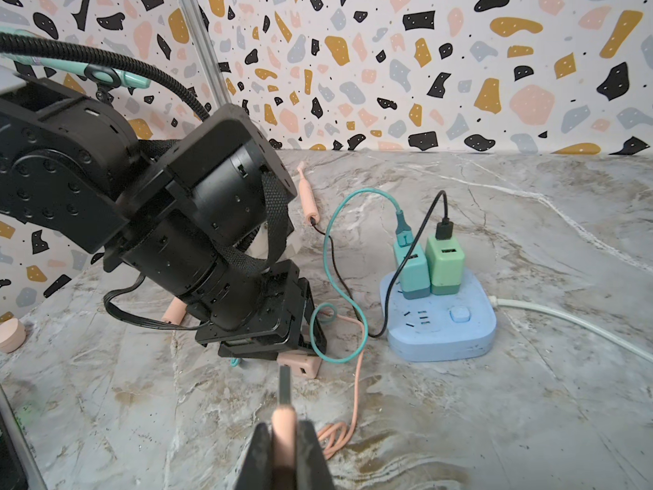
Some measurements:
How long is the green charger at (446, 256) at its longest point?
Along its longest axis, the green charger at (446, 256) measures 6.7 centimeters.
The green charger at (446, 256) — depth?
Measured from the camera, the green charger at (446, 256) is 28.9 centimeters away.
